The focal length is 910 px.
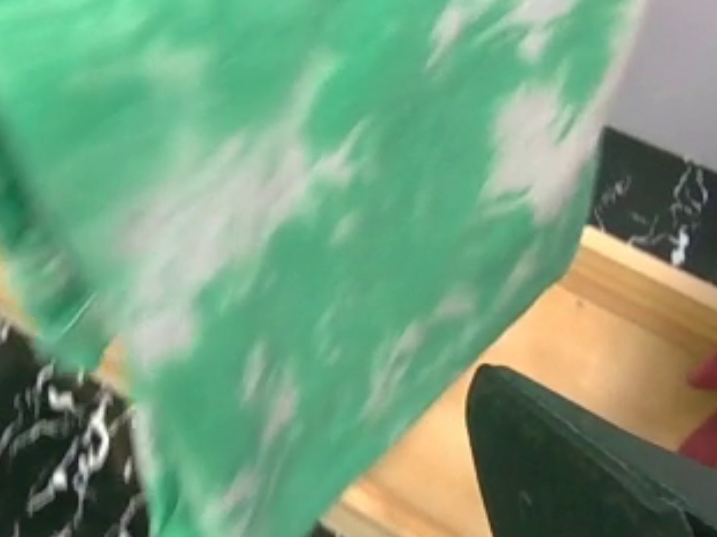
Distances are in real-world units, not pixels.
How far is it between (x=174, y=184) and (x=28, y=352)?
0.440 meters

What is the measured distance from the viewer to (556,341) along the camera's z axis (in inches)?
23.22

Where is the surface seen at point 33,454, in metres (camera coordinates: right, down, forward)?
(-0.188, 0.108, 0.503)

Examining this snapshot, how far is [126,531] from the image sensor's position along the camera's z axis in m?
0.488

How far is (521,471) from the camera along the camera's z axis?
0.128 meters

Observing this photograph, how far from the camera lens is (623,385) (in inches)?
22.76

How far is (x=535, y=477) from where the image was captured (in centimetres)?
12.2

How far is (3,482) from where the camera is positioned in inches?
19.34

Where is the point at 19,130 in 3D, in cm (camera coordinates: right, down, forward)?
(-4.5, -1.8, 11.6)

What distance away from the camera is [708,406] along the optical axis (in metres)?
0.577

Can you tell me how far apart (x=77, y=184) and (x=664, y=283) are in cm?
50.3

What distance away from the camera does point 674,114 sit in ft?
2.230

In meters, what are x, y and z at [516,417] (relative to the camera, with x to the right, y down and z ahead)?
(0.021, 0.021, 0.130)

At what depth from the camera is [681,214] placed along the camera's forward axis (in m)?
0.671
